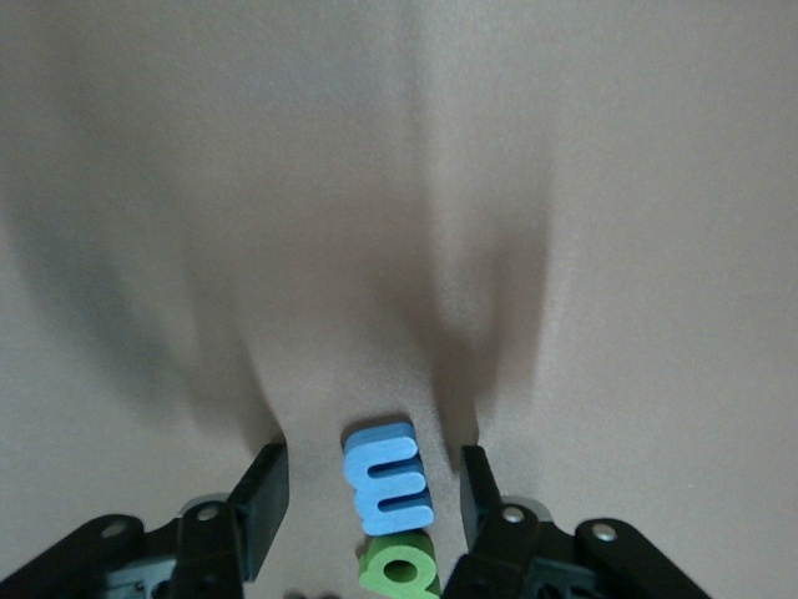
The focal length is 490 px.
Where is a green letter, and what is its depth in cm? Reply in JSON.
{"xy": [400, 568], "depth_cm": 17.1}
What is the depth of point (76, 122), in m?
0.117
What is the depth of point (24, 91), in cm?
11.4
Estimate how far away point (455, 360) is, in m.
0.144
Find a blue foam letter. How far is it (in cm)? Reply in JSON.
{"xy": [389, 479], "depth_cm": 15.0}
